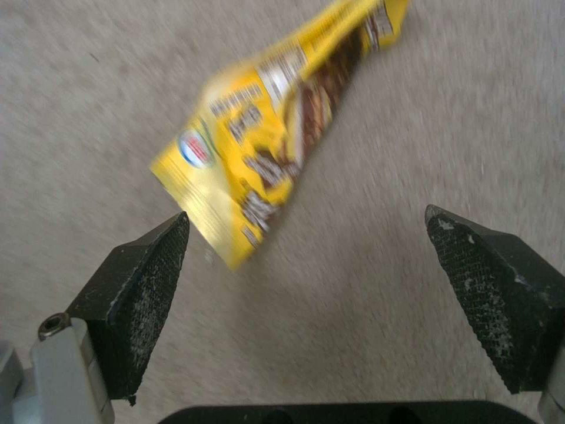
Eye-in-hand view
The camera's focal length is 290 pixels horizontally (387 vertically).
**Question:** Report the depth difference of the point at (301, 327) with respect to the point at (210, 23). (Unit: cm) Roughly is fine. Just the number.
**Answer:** -4

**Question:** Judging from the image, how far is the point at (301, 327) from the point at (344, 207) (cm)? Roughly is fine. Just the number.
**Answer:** 7

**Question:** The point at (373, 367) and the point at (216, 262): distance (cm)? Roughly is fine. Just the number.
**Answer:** 11

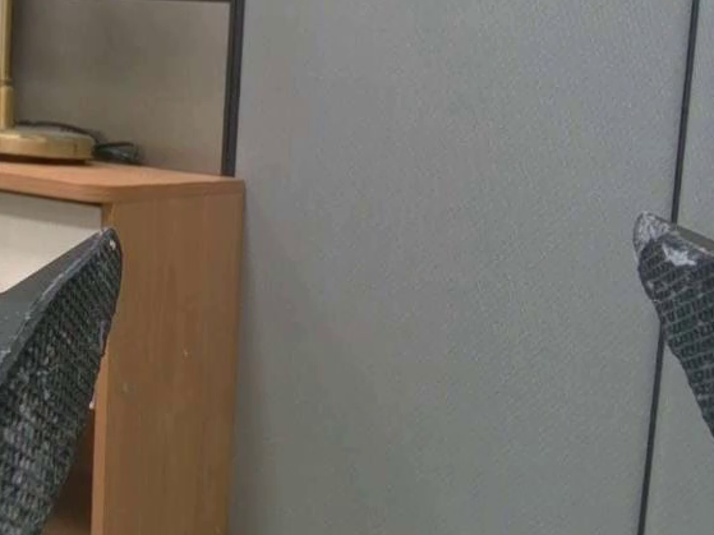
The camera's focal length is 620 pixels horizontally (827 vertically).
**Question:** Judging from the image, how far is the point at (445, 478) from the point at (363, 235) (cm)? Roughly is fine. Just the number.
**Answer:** 27

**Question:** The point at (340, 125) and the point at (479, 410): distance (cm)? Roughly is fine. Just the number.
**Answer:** 34

